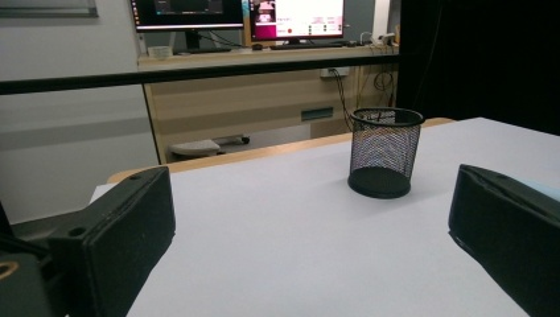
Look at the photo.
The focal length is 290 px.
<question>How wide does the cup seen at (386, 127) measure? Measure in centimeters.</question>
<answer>Probably around 7.6 centimeters.</answer>
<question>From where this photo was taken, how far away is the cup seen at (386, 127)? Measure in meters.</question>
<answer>I'd estimate 0.323 meters.</answer>
